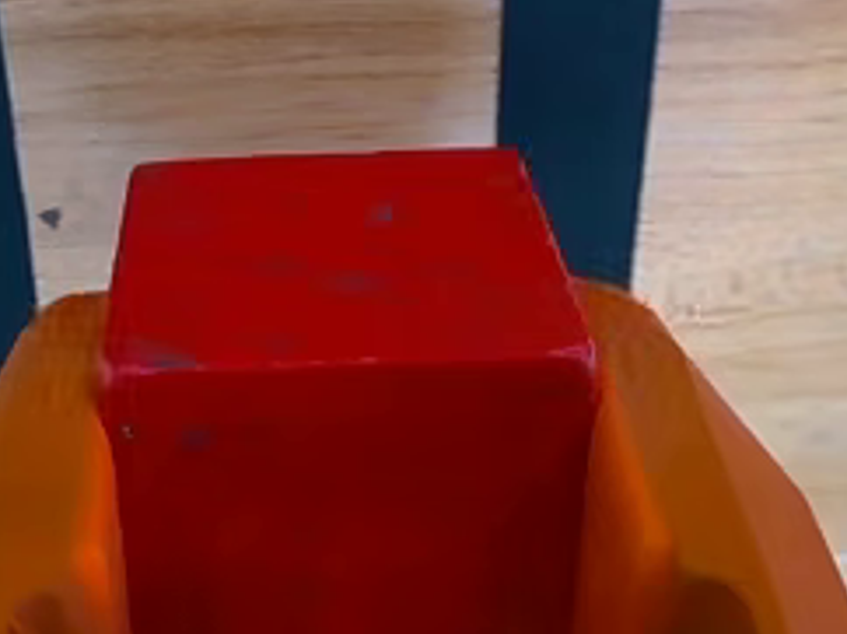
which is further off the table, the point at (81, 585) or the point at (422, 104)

the point at (81, 585)

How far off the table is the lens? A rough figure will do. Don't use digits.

sixteen centimetres

